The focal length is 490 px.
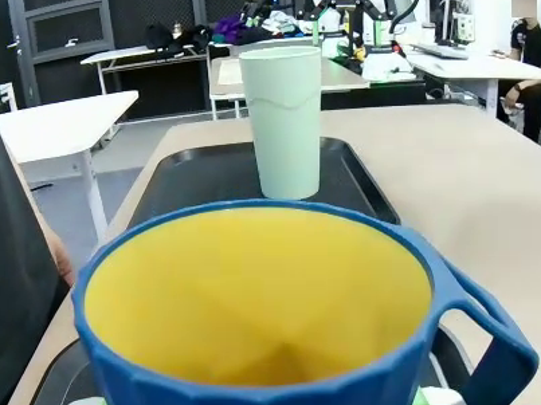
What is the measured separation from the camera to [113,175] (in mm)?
3457

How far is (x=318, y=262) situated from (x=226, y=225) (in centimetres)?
2.5

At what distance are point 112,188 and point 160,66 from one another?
1.596 m

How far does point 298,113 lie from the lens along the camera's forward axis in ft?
1.594

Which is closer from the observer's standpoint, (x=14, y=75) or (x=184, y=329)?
(x=184, y=329)

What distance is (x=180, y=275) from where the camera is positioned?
0.390ft

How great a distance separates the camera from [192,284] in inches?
4.78

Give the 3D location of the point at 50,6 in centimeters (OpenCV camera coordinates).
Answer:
(-217.6, -197.9, 423.1)

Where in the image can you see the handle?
(498,342)

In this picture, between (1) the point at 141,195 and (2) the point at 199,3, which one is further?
(2) the point at 199,3

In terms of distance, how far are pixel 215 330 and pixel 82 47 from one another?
4.898m

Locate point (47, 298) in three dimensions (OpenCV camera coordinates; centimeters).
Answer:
(-20.0, 8.5, 40.0)

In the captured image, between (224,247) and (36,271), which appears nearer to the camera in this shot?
(224,247)

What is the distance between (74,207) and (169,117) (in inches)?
71.76

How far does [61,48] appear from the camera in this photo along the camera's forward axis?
4.371 meters

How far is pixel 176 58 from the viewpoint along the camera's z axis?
3.942 meters

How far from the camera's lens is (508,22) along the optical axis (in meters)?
3.801

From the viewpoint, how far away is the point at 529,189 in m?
0.519
